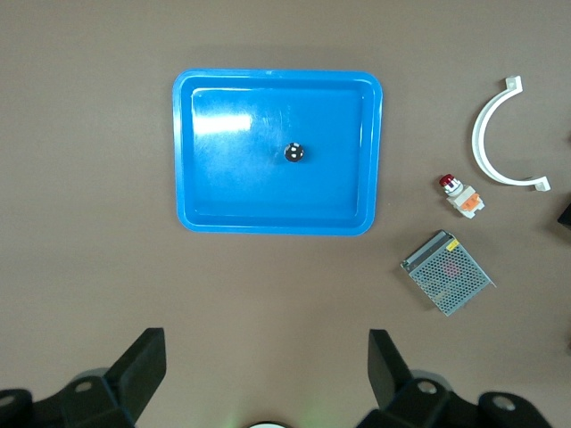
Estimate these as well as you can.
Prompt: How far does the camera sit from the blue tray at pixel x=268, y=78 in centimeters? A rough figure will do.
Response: roughly 54 cm

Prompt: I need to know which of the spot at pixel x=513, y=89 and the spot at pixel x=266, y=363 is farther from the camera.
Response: the spot at pixel x=266, y=363

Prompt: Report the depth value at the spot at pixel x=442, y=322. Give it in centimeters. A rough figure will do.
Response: roughly 65 cm

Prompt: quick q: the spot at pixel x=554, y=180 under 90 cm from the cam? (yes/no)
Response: yes

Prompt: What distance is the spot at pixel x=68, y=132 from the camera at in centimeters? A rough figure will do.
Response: roughly 58 cm

